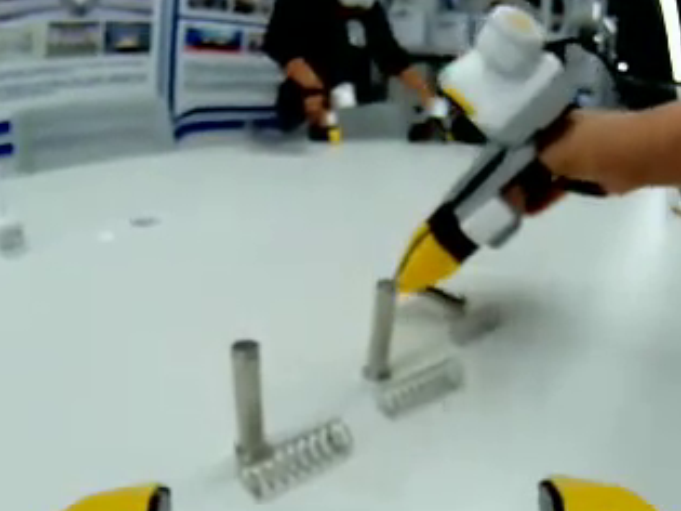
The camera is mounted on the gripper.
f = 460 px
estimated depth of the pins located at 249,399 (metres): 0.177
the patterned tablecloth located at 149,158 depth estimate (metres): not in frame
